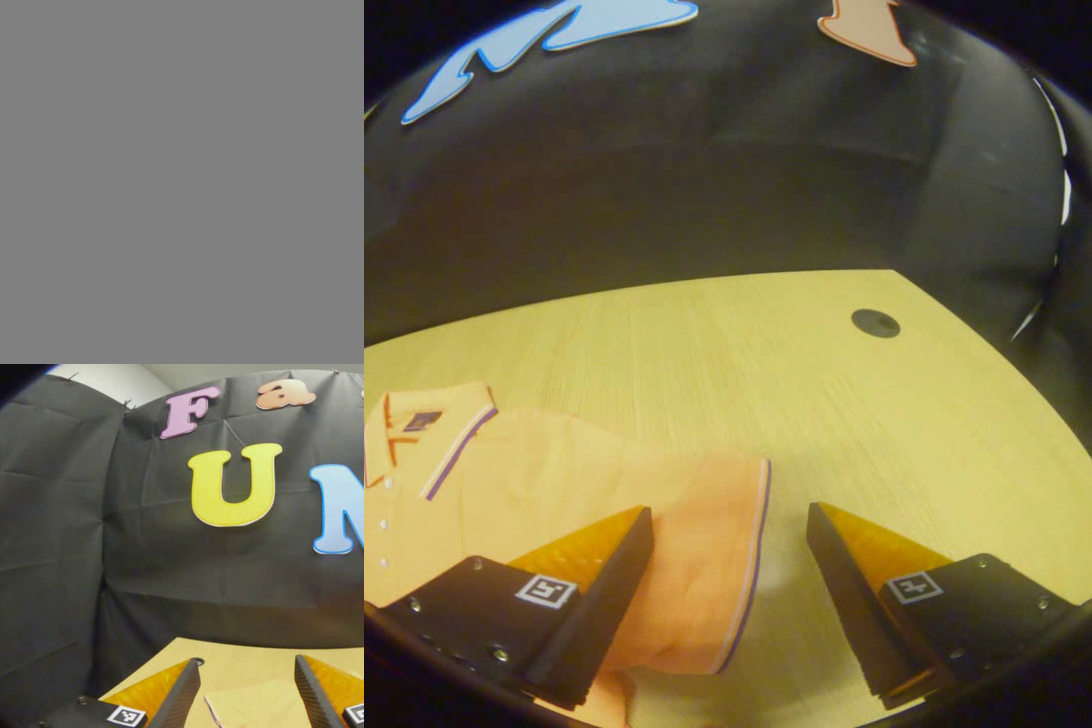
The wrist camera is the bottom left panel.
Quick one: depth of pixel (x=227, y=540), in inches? Close to 28.2 inches.
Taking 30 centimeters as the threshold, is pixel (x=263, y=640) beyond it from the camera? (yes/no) yes
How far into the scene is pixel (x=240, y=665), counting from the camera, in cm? The depth is 54.5 centimeters.
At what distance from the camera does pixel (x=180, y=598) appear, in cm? Approximately 79.7 centimeters.
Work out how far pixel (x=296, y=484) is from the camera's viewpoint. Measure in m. 0.602 meters.
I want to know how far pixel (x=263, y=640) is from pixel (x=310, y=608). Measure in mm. Around 217 millimeters, point to point.
